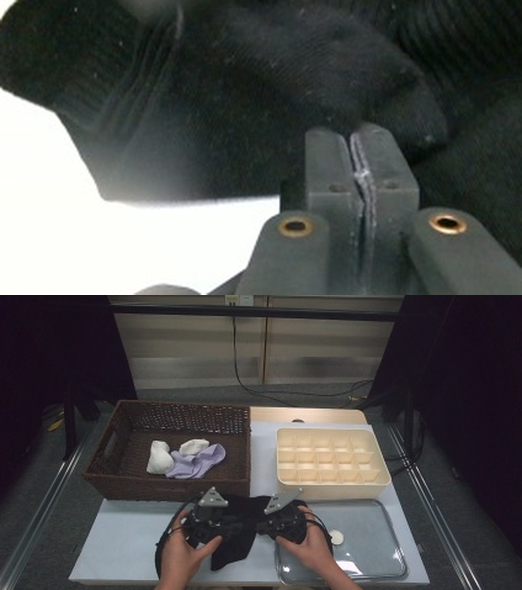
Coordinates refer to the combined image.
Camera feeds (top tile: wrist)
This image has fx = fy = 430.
- depth check: the surface at 402,83 beyond the surface at 93,132? Write 1 for yes and 0 for no.
= 0
- How far does the surface at 221,195 sit from the surface at 420,36? (in millimeters) Digits only.
= 64
- In this photo, does the surface at 420,36 lie less than 50 millimetres from the point the shot was taken from? Write 1 for yes and 0 for no.
= 0
- From where this photo was taken, how far away is the surface at 101,225? (in millimeters) Digits only.
= 133
